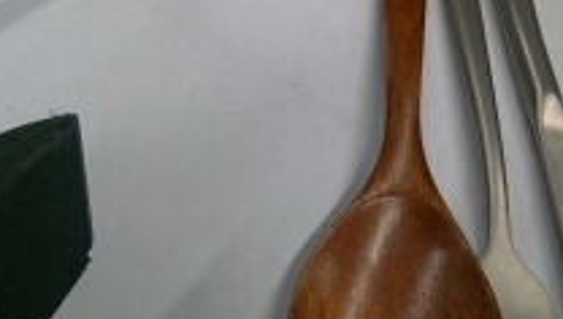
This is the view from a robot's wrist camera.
dist the wooden spoon at (x=401, y=287) to the steel fork at (x=477, y=109)? No need to be exact. 65 mm
I'd like the distance from the camera to the spot at pixel (x=63, y=79). No need to be exact. 154 mm
In terms of distance to the camera, which is greater: the wooden spoon at (x=401, y=287) or the steel fork at (x=477, y=109)? the steel fork
Which is closest to the camera between the spot at pixel (x=247, y=174) and the spot at pixel (x=71, y=131)? the spot at pixel (x=71, y=131)
Of the spot at pixel (x=69, y=47) and the spot at pixel (x=556, y=312), which sits deeper in the scene? the spot at pixel (x=69, y=47)
At what distance from the camera does the spot at pixel (x=510, y=114) appear? No need to be exact. 162 mm
Checking: how far is the spot at pixel (x=166, y=139) from my camera right now? No need to be exact. 148 mm
